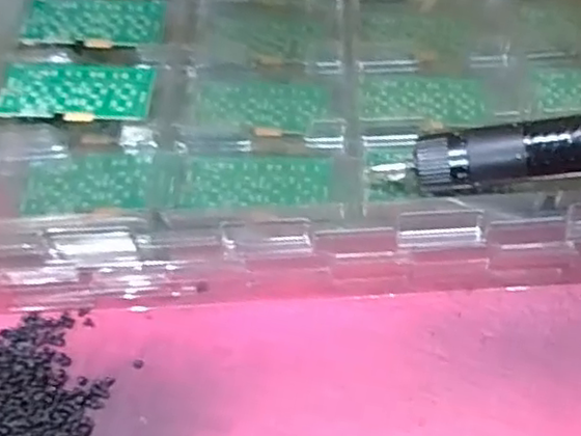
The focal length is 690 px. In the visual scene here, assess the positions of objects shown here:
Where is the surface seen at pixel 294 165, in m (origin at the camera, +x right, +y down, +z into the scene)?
(0.005, -0.034, 0.461)

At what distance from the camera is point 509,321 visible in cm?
41.3

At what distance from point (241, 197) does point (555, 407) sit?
0.753 ft

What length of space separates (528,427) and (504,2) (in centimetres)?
32.3

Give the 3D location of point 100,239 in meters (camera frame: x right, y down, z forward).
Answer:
(-0.107, 0.013, 0.418)

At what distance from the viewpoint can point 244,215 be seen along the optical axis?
432 mm

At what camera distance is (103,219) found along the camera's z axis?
0.431m

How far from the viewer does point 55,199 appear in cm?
45.1

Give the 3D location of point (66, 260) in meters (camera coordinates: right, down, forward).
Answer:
(-0.125, 0.025, 0.417)

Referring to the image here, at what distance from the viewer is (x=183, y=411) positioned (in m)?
0.409

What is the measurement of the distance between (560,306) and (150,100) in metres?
0.299

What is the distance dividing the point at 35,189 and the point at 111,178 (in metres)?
0.046

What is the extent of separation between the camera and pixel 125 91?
18.89 inches

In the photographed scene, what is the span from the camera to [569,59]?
481 mm

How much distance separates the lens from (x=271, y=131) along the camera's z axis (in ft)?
1.569

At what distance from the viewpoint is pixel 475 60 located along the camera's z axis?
1.574ft
